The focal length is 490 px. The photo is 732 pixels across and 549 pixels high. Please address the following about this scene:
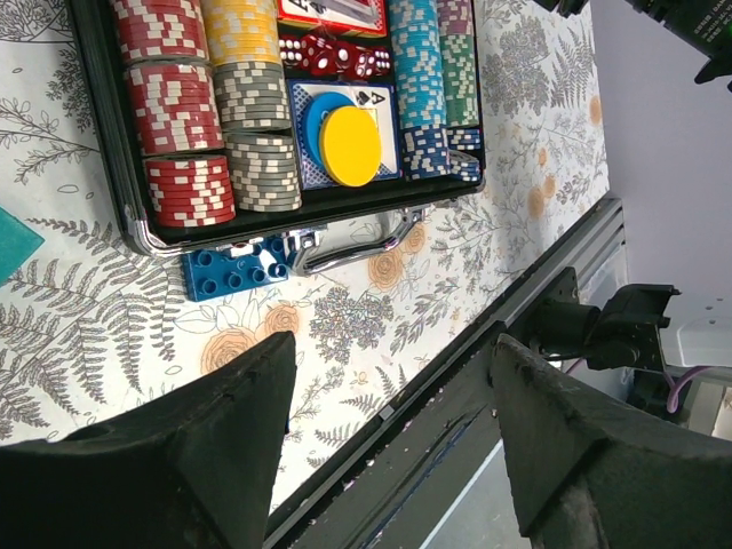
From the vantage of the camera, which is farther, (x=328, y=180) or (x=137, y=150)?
(x=328, y=180)

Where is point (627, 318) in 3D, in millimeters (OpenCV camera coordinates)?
(263, 44, 477)

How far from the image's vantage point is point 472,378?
1.632ft

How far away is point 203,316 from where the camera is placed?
0.29 m

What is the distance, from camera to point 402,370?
0.42m

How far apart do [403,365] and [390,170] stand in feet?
0.55

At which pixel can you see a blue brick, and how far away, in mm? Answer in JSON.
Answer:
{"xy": [232, 269], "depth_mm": 295}

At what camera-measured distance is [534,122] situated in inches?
21.85

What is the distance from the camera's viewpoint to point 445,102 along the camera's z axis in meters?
0.38

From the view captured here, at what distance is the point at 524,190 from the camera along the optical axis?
549mm

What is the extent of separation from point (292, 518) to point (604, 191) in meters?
0.62

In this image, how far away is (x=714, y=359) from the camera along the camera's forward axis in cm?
44.2

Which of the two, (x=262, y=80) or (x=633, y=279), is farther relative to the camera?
(x=633, y=279)

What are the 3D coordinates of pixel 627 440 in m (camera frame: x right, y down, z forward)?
(0.036, 0.023, 0.065)

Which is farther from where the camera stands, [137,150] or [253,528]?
[137,150]

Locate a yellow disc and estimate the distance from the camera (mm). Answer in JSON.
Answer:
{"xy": [350, 148], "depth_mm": 313}

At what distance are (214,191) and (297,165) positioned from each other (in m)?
0.07

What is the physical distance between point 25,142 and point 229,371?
0.630 ft

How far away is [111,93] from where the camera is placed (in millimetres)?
223
